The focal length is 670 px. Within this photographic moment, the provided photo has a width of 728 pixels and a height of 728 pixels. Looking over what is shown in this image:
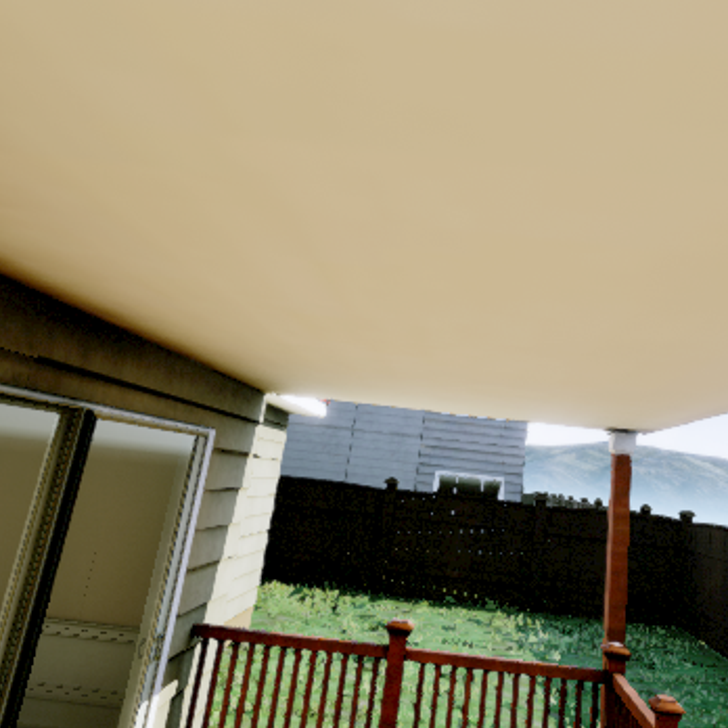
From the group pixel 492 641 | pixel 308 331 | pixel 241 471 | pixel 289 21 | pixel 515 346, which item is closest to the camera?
pixel 289 21

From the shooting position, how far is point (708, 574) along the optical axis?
12.0 metres

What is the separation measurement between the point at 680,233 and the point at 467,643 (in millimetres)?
10483

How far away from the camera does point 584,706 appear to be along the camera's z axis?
791 centimetres

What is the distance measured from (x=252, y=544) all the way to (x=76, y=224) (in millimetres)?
8568

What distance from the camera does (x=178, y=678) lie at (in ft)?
15.8

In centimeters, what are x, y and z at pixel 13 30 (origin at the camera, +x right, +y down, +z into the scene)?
(-47, -46, 95)

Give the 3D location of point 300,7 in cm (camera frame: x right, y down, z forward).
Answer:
(-7, -43, 77)

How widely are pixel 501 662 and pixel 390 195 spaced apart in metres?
4.08

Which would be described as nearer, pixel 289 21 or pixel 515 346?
pixel 289 21

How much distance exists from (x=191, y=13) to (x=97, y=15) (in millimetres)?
133

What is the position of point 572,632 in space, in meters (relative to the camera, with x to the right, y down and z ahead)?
(3.72, 4.64, 11.96)

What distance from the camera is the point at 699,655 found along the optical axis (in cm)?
1102

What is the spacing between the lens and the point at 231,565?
218 inches

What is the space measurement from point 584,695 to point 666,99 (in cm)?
910

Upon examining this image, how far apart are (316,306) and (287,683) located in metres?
6.94

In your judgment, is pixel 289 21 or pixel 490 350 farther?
pixel 490 350

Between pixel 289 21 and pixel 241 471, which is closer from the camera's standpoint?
pixel 289 21

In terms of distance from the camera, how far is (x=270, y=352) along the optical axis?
3.52m

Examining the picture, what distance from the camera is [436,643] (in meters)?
10.6

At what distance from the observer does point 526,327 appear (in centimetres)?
220

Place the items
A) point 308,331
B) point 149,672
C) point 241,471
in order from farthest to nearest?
1. point 241,471
2. point 149,672
3. point 308,331

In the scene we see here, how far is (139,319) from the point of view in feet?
10.1
